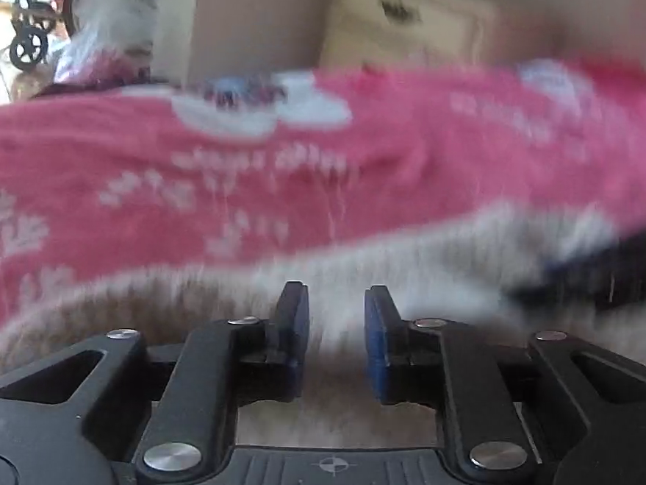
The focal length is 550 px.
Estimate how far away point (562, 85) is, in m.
0.924
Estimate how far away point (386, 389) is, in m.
0.098
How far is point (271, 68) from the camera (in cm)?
166.9
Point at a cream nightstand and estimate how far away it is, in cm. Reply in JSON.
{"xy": [389, 17], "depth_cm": 140.8}
